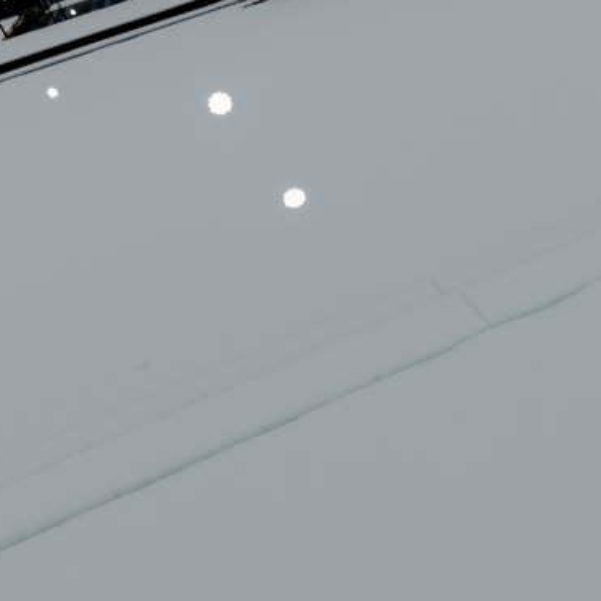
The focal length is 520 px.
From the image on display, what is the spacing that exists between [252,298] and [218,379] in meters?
0.79

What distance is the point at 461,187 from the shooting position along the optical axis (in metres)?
4.26

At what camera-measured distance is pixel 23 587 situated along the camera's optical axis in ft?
8.30

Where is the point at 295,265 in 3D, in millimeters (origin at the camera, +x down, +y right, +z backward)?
(-297, -30, -4074)

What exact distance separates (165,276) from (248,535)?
2.53 m

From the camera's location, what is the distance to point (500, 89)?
5.31m

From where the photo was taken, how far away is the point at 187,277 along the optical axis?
14.2ft

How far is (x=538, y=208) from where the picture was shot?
3.81 meters

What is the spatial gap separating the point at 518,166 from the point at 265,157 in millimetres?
2628

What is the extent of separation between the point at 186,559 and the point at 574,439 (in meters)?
1.80

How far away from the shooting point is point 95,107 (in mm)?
8274

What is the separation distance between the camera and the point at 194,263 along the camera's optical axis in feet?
14.6

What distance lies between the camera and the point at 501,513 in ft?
7.15

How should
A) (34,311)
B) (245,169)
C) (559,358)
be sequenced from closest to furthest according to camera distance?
(559,358)
(34,311)
(245,169)

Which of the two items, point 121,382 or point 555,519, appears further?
point 121,382

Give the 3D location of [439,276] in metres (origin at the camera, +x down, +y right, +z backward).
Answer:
(-0.18, 0.95, -3.48)

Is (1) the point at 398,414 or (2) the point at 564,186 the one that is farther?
(2) the point at 564,186

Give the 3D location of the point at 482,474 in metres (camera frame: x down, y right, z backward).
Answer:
(0.76, 0.81, -2.31)

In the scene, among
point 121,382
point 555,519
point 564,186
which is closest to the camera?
point 555,519

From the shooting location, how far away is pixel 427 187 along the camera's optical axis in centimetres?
438

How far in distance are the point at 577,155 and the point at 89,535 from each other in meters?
4.36

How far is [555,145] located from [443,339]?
2.61 metres

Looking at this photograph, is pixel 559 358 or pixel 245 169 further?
pixel 245 169
